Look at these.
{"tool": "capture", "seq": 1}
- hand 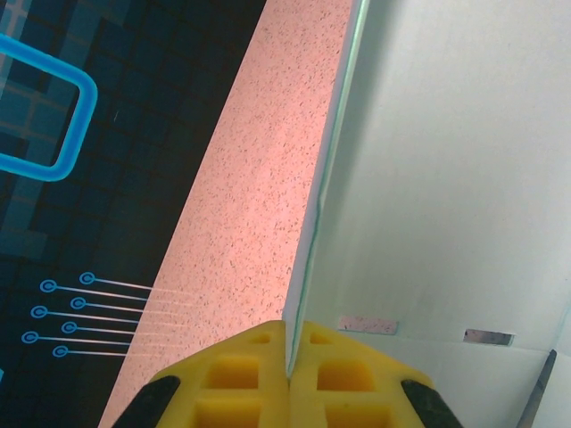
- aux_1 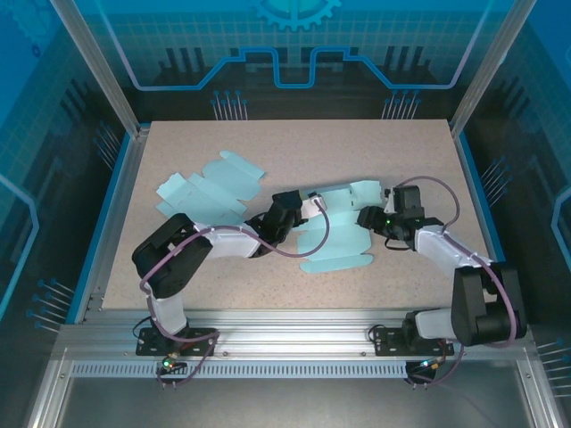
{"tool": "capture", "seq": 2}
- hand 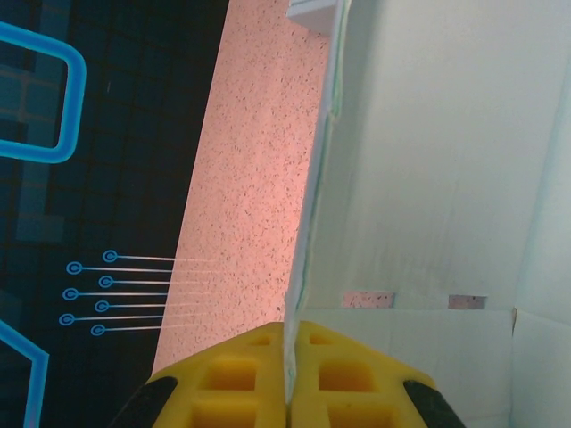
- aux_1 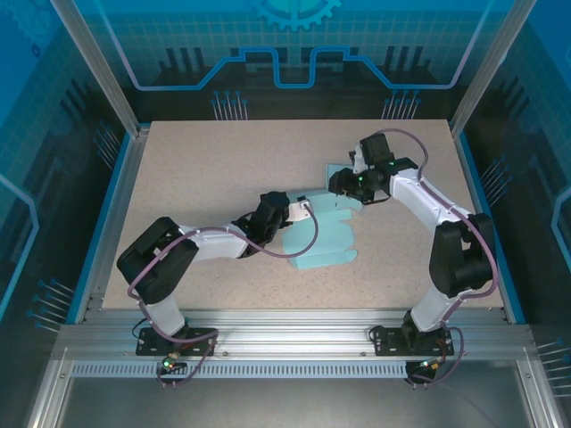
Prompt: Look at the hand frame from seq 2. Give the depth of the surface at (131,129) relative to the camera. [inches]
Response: 16.7

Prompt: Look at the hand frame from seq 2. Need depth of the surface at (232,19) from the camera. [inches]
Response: 16.4

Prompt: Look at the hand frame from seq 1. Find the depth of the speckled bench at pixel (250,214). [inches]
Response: 13.2

